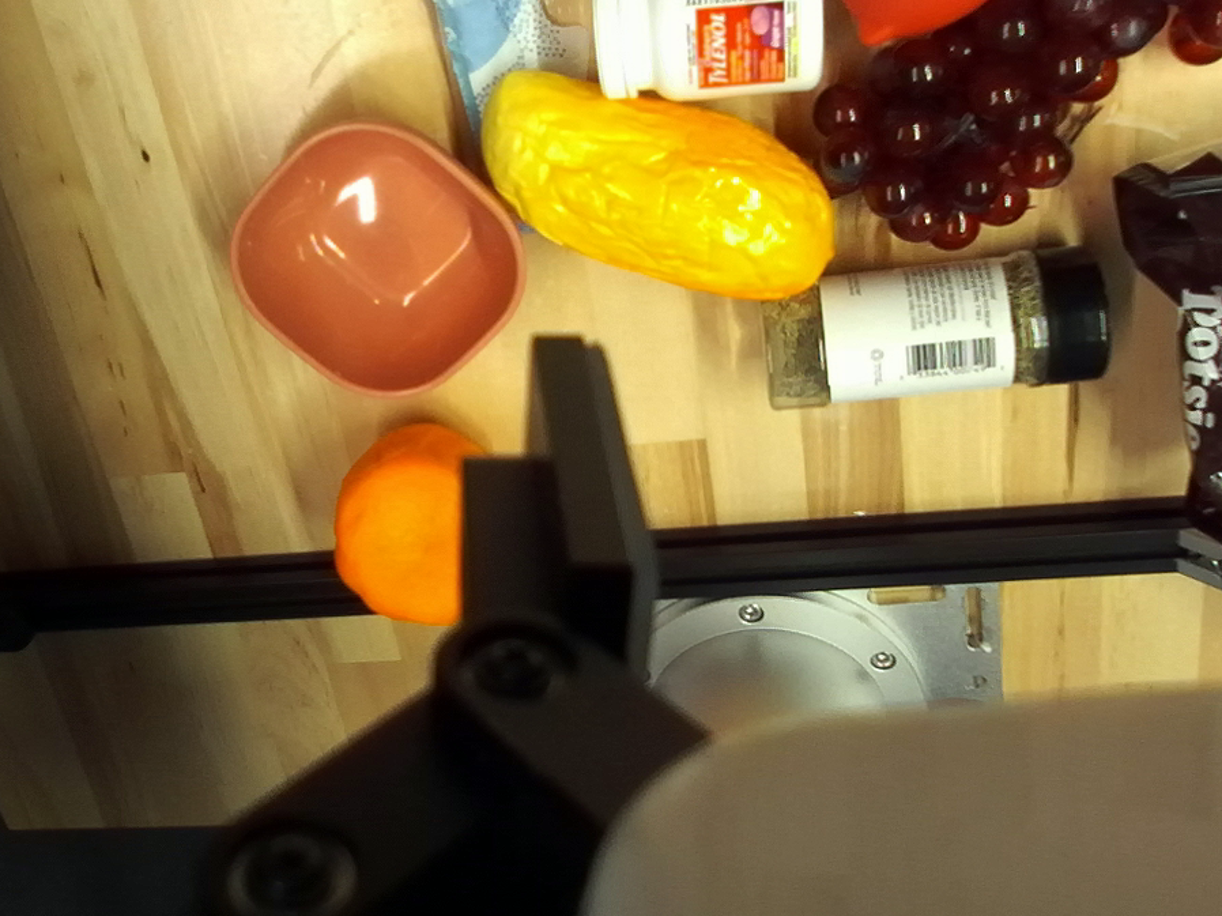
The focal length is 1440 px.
**Question:** Between saying the spice jar is on the photo's right and saying it is on the photo's left, which is accurate, the second or the first?
**Answer:** the first

**Question:** Suppose two grippers wait at opposite side edges of the image. Which one, left or right, has the longer reach to the spice jar?
**Answer:** left

